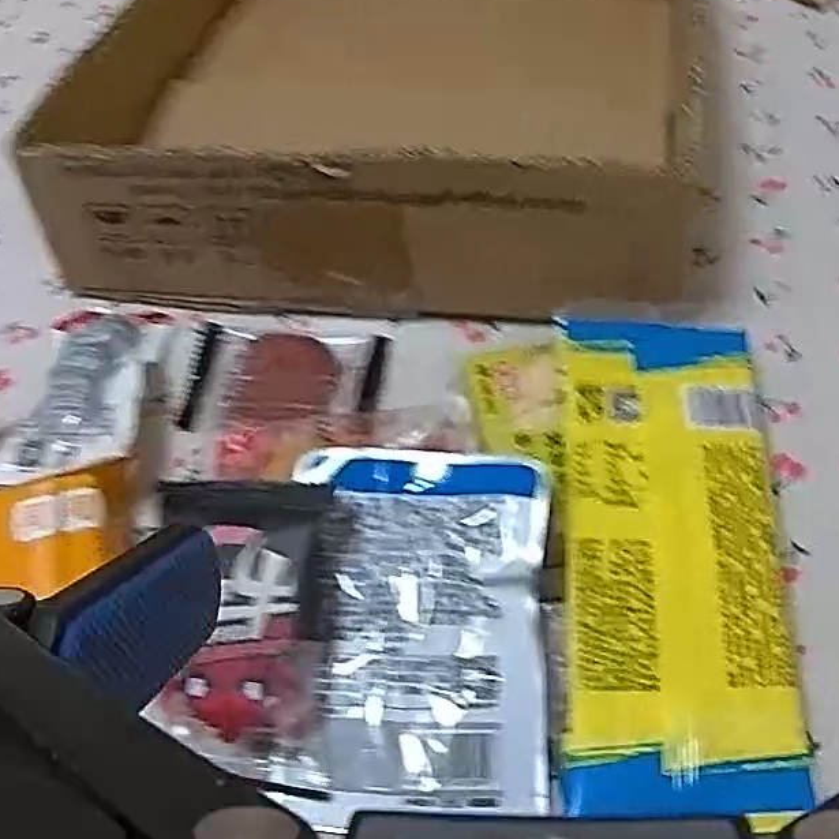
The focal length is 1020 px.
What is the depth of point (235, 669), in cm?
25.7
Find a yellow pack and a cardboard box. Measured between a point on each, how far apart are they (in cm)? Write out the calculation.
Yellow pack: at (678, 628), depth ≈ 26.8 cm
Cardboard box: at (360, 97), depth ≈ 46.8 cm
Difference across the image ≈ 22.5 cm
Depth difference = 46.8 - 26.8 = 20.0 cm
Straight-line distance = √(difference across the image² + depth difference²) = √(22.5² + 20.0²) = 30.1 cm
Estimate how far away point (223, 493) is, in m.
0.281
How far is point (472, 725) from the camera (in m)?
0.263
